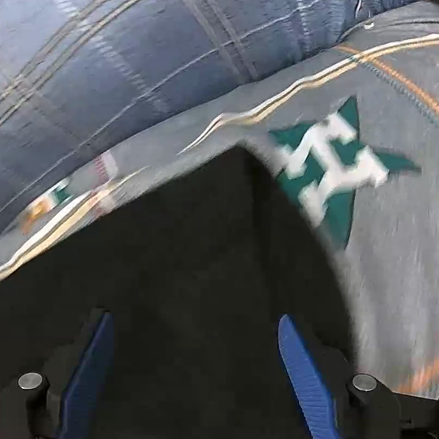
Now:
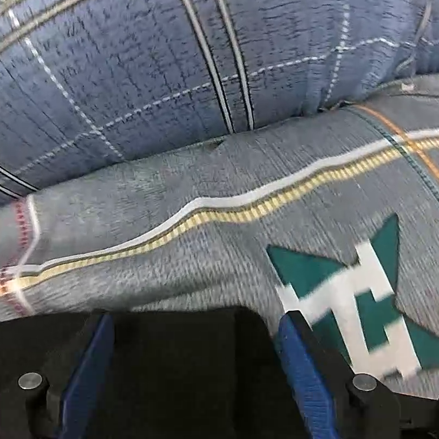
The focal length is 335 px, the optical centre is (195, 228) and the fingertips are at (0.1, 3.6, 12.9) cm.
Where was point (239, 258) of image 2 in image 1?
[249, 141]
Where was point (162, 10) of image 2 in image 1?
[171, 8]
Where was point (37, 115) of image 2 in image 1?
[106, 87]
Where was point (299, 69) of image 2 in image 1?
[274, 28]
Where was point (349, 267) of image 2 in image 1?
[322, 127]
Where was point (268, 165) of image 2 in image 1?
[268, 92]
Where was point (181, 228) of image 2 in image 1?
[209, 133]
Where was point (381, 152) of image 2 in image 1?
[343, 66]
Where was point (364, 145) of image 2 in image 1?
[331, 65]
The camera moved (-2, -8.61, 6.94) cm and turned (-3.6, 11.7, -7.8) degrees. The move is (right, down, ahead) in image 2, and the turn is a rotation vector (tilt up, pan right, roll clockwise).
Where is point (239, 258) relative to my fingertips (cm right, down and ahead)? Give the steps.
Match in image 1: (249, 141)
Lens distortion: small
Corrected for the turn = (249, 141) rotated by (3.6, -11.7, 7.8) degrees = (193, 123)
Shift in y = 123 - 258 = -135 px
Pixels from centre = 123 - 228 = -105 px
Depth = (focal length * move down - pixels from centre * move ahead) / shift = (335 * (-8.61) - (-105) * 6.94) / (-135) = (-2884.35 - (-728.7)) / (-135) = -2155.65 / (-135) = 16.0 cm
Right of the camera = (x - centre x) * depth / focal length = (239 - 195) * 16.0 / 335 = 2.1 cm
Down from the camera = (y - centre y) * depth / focal length = (258 - 228) * 16.0 / 335 = 1.4 cm
From the fingertips = (right, down, depth) - fingertips = (2.1, 1.4, 16.0) - (0.1, 3.6, 12.9) = (2.0, -2.2, 3.1) cm
Between the fingers? no
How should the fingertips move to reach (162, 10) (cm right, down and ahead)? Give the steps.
Match in image 1: (171, 8)
Lens distortion: too large to triangulate
Depth by eye: about 14.0 cm
Right of the camera: about -1.6 cm
Down from the camera: about -10.8 cm
From the fingertips = (right, down, depth) - fingertips = (-1.6, -10.8, 14.0) - (0.1, 3.6, 12.9) = (-1.7, -14.4, 1.1) cm
Between the fingers? no
